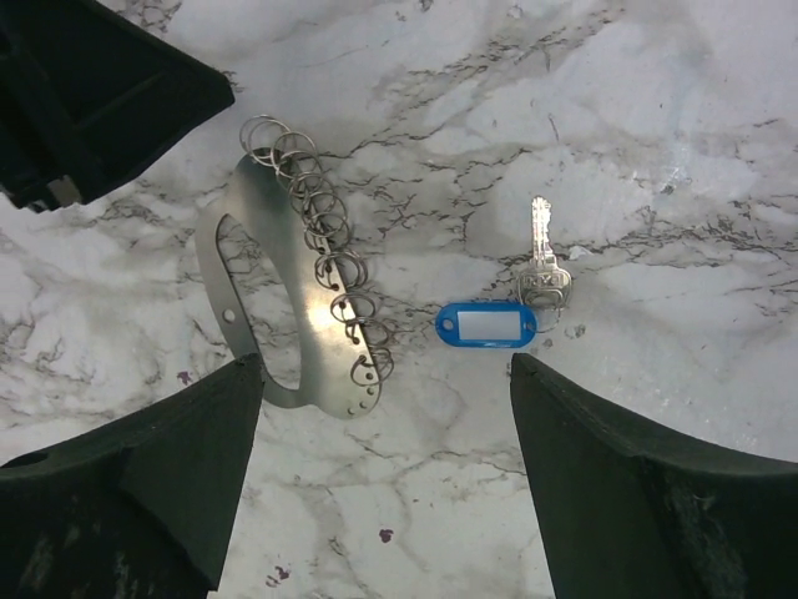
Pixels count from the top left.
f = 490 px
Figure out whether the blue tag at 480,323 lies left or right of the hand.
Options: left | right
right
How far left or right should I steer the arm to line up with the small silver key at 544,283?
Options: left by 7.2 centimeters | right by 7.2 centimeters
right by 7.2 centimeters
